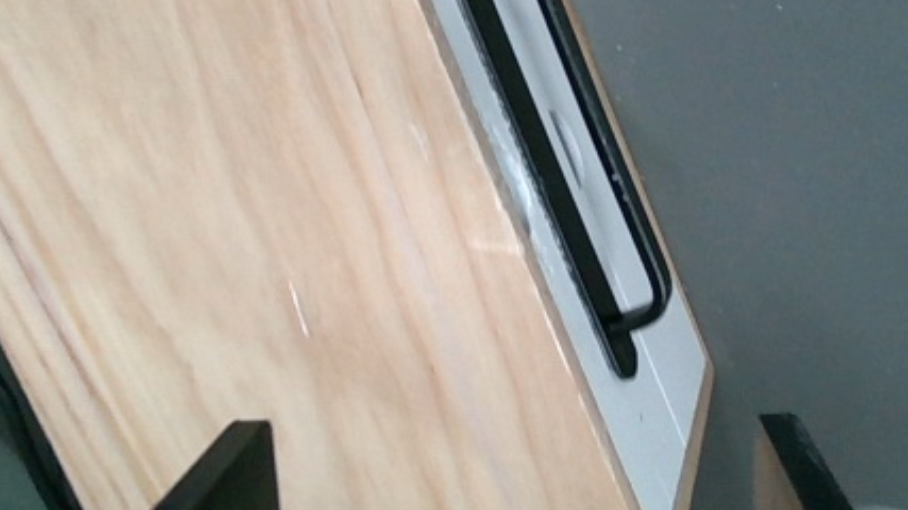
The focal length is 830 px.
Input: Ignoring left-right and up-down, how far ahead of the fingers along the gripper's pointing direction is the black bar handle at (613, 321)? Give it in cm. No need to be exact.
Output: I'd say 18 cm.
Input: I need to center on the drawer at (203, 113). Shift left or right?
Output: Pretty sure it's left.
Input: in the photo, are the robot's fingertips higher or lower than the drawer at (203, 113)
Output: In the photo, the robot's fingertips appear lower than the drawer at (203, 113).
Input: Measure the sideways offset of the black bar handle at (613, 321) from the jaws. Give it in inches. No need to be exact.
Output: Roughly 1 in to the right.
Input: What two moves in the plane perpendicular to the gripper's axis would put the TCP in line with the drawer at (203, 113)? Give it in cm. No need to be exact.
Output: Shift 13 cm to the left and 7 cm up.
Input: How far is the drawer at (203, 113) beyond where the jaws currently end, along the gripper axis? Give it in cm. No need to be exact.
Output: The drawer at (203, 113) is 16 cm ahead.
